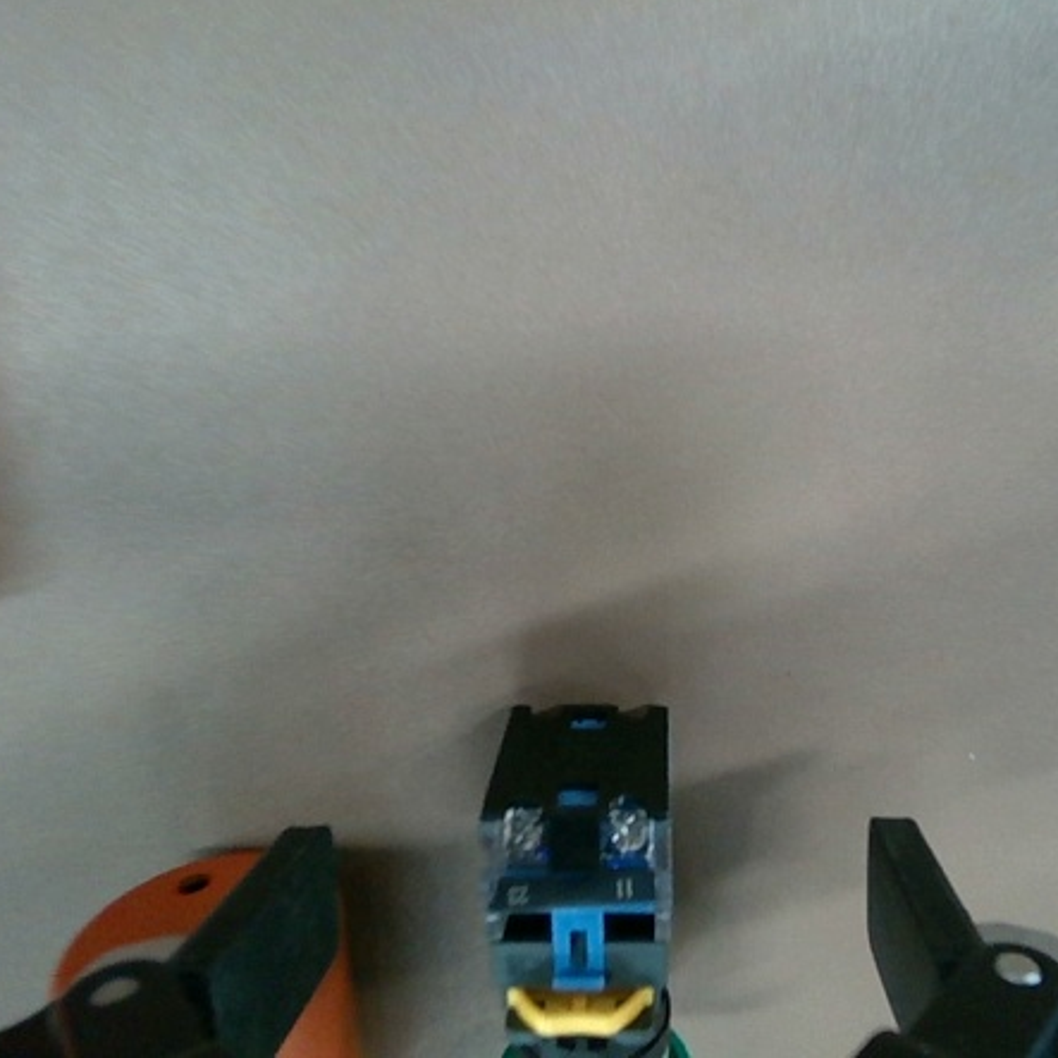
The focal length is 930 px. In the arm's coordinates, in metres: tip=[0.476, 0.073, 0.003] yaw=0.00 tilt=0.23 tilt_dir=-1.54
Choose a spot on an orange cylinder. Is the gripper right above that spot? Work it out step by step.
Orange cylinder: pixel (156, 915)
Going straight down, the gripper lands at: (606, 845)
Offset right in the picture ≈ -0.080 m
Offset up in the picture ≈ -0.010 m
Picture right, in the arm's axes = (cos(yaw), sin(yaw)) = (cos(0.00), sin(0.00)) = (1.000, 0.000)
Picture up, in the arm's axes = (-sin(yaw), cos(yaw)) = (0.000, 1.000)
Move = offset right × picture right + offset up × picture up = -0.080 × (1.000, 0.000) + (-0.010) × (0.000, 1.000) = (-0.080, -0.010) m
Goal = tip + move = (0.476, 0.073) + (-0.080, -0.010) = (0.396, 0.063) m
Length of the move = √((-0.080)² + (-0.010)²) = 0.081 m
Lined up (within 0.02 m)? 0.081 ≥ 0.02, so no
